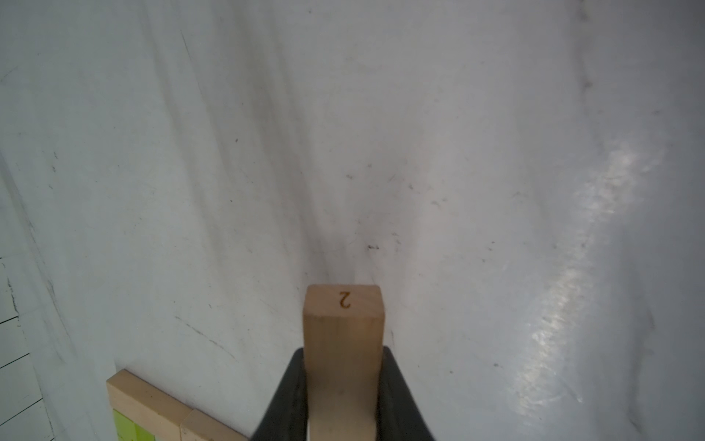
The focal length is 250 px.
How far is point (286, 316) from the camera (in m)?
0.15
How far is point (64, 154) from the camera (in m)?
0.19
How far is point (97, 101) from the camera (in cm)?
16.4
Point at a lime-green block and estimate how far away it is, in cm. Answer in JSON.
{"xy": [123, 423], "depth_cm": 22.8}
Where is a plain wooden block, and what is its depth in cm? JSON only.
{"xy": [343, 309], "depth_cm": 7.4}
